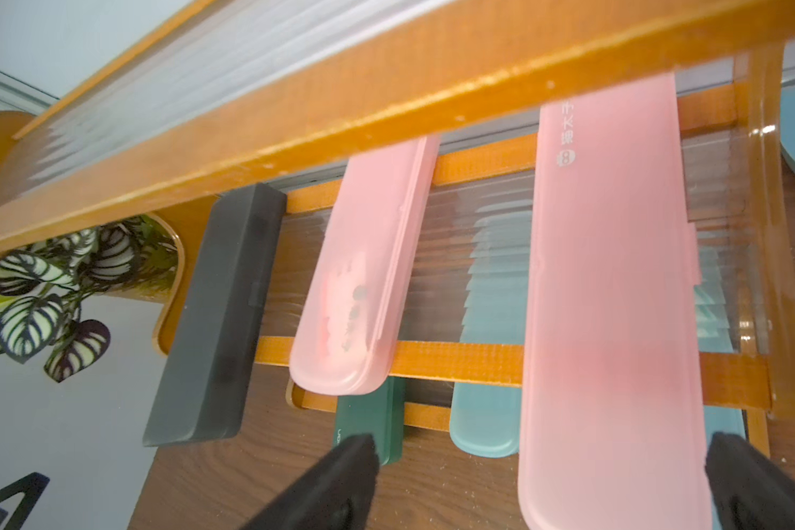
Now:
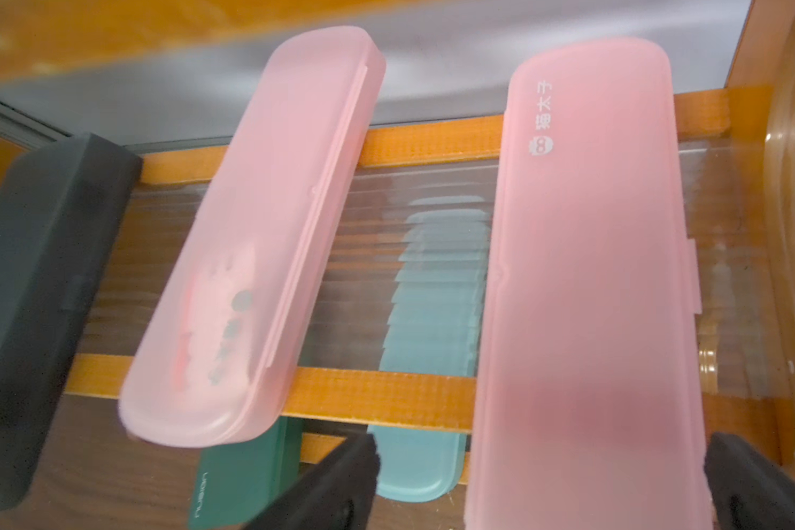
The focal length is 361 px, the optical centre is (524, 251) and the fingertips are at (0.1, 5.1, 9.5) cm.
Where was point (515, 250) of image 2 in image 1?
[549, 245]
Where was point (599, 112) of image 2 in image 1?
[615, 122]
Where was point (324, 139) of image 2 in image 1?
[406, 169]
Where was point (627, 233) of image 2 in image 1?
[637, 223]
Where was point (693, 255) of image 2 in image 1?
[693, 238]
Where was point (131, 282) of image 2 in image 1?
[287, 285]
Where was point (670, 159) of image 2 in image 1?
[673, 156]
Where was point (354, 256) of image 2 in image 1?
[434, 257]
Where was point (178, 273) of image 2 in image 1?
[317, 276]
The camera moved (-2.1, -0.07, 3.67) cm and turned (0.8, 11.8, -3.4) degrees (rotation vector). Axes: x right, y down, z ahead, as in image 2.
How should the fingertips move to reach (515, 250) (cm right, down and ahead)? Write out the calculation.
Match in image 1: (549, 245)
Lens distortion: small
Without the rotation = (549, 245) rotated by (-0.8, -11.8, 3.4) degrees = (475, 249)
Disparity in x = 475 - 515 = -40 px
Pixels from centre = 475 - 524 = -49 px
Depth = (focal length * move right - pixels from centre * move ahead) / disparity = (361 * (-2.1) - (-49) * 3.67) / (-40) = (-758.1 - (-179.83)) / (-40) = -578.27 / (-40) = 14.5 cm
Right of the camera = (x - centre x) * depth / focal length = (515 - 524) * 14.5 / 361 = -0.4 cm
Down from the camera = (y - centre y) * depth / focal length = (250 - 251) * 14.5 / 361 = 0.0 cm
From the fingertips = (right, down, depth) - fingertips = (-0.4, 0.0, 14.5) - (0.1, 5.1, 9.5) = (-0.5, -5.1, 5.0) cm
Between the fingers? no
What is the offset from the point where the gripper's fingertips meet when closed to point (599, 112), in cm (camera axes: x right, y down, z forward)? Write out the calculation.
Match in image 1: (615, 122)
Lens distortion: small
Without the rotation = (615, 122) rotated by (-0.8, -11.8, 3.4) degrees = (546, 135)
Disparity in x = 546 - 599 = -53 px
Pixels from centre = 546 - 524 = 22 px
Depth = (focal length * move right - pixels from centre * move ahead) / disparity = (361 * (-2.1) - 22 * 3.67) / (-53) = (-758.1 - 80.74) / (-53) = -838.84 / (-53) = 15.8 cm
Right of the camera ~ 3.3 cm
Down from the camera ~ -5.7 cm
From the fingertips = (right, down, depth) - fingertips = (3.3, -5.7, 15.8) - (0.1, 5.1, 9.5) = (3.2, -10.8, 6.3) cm
Between the fingers? no
